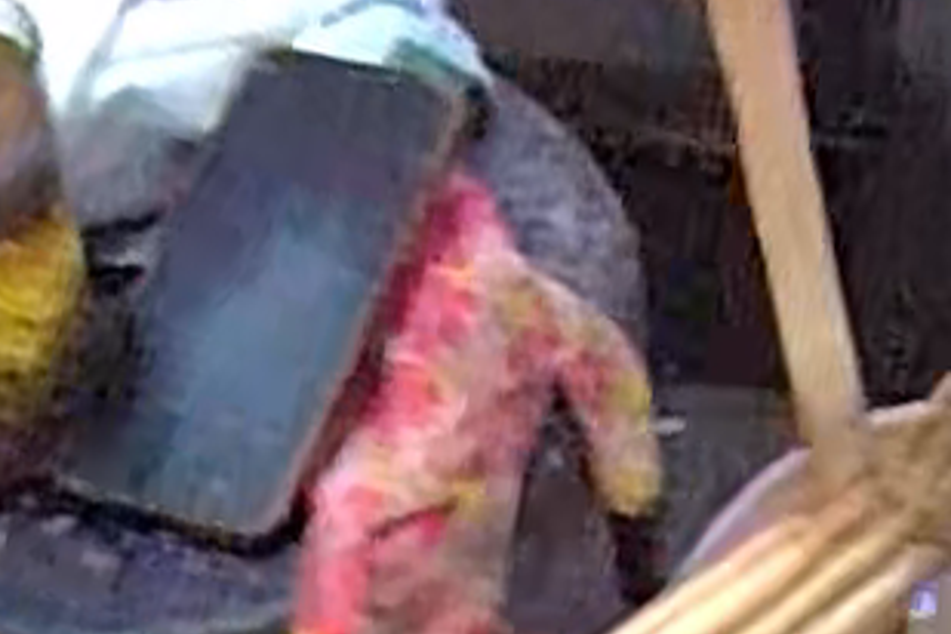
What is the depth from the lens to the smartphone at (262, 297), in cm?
67.3
